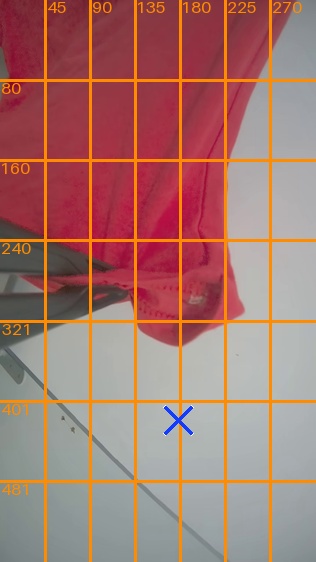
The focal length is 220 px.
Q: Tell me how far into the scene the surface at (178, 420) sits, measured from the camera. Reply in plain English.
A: From the lens, the surface at (178, 420) is about 340 millimeters away.
